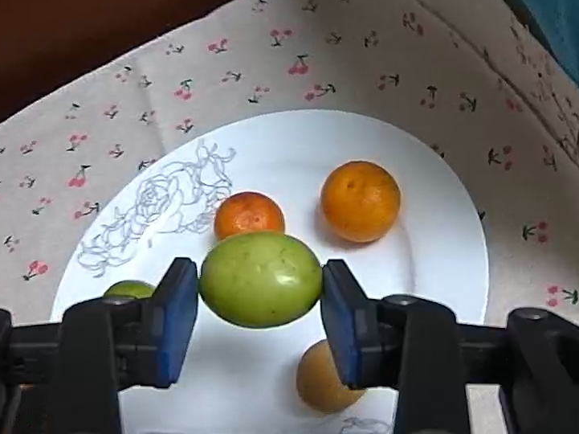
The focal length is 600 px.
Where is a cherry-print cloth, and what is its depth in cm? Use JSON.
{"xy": [377, 21], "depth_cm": 33.1}
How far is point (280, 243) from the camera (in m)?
0.144
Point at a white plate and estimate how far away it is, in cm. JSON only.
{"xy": [234, 387], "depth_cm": 22.8}
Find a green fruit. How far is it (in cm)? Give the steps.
Pixel: (262, 279)
Endpoints: (260, 231), (260, 327)
Size in pixels = 327 - 231 = 96 px
Real size ≈ 2.3 cm
Depth = focal length · real size / size in pixels = 600 · 2.3 / 96 = 14.4 cm
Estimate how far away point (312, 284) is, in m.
0.139
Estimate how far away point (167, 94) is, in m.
0.386
